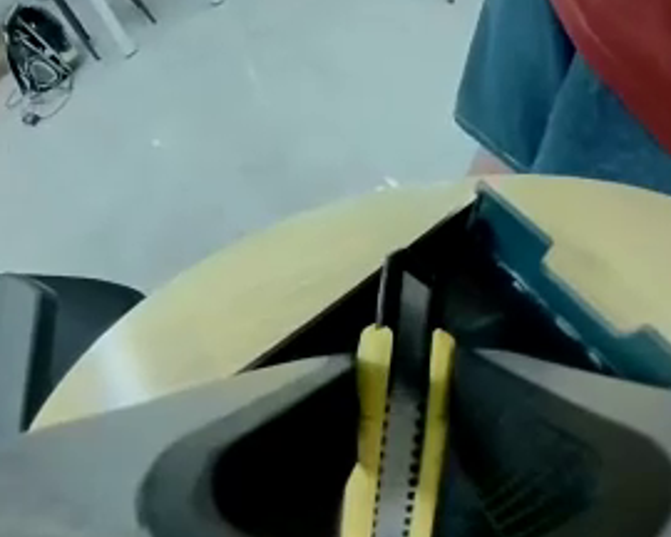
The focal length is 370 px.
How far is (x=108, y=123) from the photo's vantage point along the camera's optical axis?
60.53 inches

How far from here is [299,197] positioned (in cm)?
119.4

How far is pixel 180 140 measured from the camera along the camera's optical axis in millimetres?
1393

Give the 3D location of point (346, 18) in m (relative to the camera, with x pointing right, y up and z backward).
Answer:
(0.023, 1.124, -1.449)

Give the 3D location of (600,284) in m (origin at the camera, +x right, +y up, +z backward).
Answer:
(0.140, -0.015, -0.175)

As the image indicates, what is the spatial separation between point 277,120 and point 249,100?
0.615 ft

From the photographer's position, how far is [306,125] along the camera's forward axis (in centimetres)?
128.2

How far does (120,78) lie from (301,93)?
106.9 centimetres

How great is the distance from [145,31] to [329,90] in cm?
135.7

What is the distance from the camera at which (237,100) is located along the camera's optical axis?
1.404 m

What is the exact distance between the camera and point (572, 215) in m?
0.193

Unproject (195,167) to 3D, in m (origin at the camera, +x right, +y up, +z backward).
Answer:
(-0.527, 0.351, -1.330)

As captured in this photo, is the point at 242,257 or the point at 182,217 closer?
the point at 242,257

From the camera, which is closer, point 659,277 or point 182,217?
point 659,277

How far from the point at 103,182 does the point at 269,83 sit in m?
0.791

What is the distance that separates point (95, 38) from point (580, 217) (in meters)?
2.715

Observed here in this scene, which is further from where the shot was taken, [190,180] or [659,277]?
[190,180]

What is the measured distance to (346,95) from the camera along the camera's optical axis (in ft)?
4.230

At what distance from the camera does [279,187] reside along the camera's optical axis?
1.221 meters

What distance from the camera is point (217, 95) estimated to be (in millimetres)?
1442

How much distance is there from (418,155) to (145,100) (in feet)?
4.208
